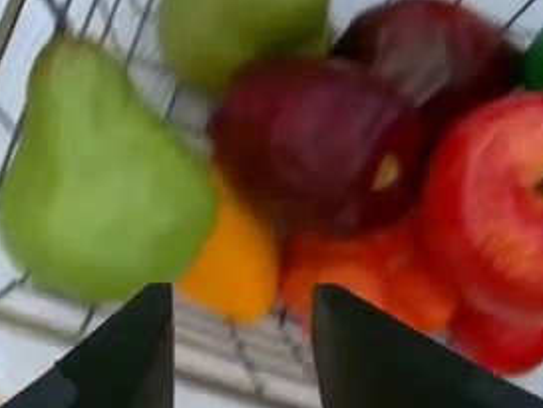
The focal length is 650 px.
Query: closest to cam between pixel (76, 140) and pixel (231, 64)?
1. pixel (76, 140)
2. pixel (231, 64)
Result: 1.
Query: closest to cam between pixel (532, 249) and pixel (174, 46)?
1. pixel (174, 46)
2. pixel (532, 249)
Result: 2.
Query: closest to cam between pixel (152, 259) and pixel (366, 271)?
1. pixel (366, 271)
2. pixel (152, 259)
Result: 2.
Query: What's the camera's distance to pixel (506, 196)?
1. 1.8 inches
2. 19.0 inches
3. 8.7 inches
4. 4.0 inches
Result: 3.
